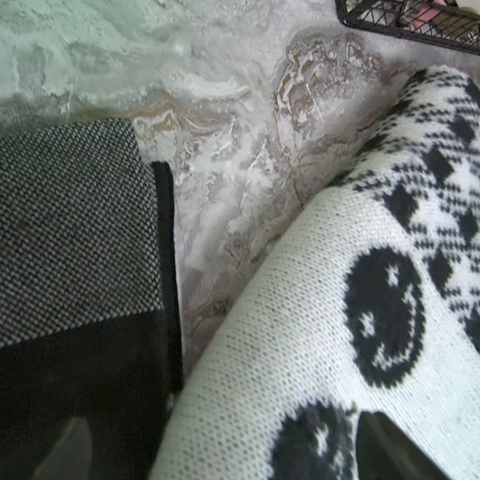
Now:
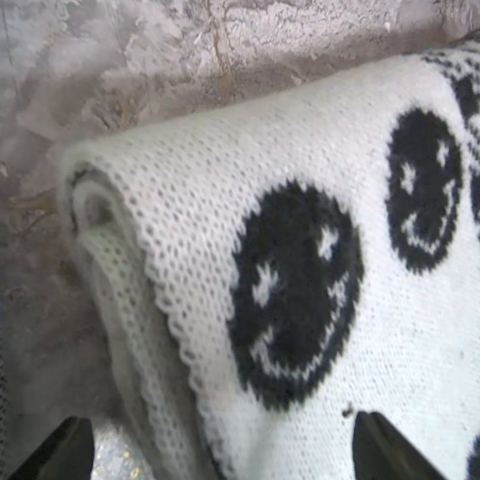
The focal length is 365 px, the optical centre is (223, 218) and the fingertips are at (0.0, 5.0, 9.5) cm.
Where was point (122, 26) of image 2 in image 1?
[238, 189]
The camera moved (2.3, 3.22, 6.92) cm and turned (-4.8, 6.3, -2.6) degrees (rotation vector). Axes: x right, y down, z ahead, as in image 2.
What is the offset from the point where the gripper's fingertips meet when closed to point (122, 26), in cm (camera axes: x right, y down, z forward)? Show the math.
Same point in image 1: (238, 189)
Lens distortion: small
With the camera's turn undone = (238, 189) rotated by (4.8, -6.3, 2.6) degrees = (200, 158)
Parallax in y = 158 - 26 = 132 px
Pixels from centre = 158 - 218 = -60 px
Depth = (focal length * move down - pixels from centre * move ahead) / parallax = (365 * 3.22 - (-60) * 6.92) / 132 = (1175.3 - (-415.2)) / 132 = 1590.5 / 132 = 12.0 cm
Right of the camera: about -3.4 cm
Down from the camera: about -6.0 cm
Offset = (right, down, depth) - fingertips = (-3.4, -6.0, 12.0) - (0.0, 5.0, 9.5) = (-3.4, -11.0, 2.5) cm
Between the fingers? no
